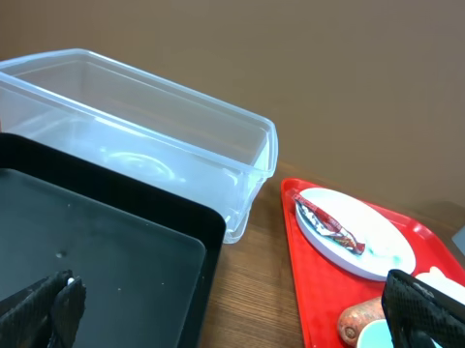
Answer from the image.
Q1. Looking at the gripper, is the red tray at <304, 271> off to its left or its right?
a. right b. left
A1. a.

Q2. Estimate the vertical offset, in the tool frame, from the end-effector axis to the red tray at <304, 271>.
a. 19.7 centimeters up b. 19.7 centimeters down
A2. b.

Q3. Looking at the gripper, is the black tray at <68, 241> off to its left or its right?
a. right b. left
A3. b.

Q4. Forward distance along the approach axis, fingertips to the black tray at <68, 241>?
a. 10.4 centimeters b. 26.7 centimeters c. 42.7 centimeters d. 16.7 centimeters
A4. d.

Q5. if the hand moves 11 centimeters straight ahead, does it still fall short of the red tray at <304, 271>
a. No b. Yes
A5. b.

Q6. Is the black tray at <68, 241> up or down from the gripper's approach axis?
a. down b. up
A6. a.

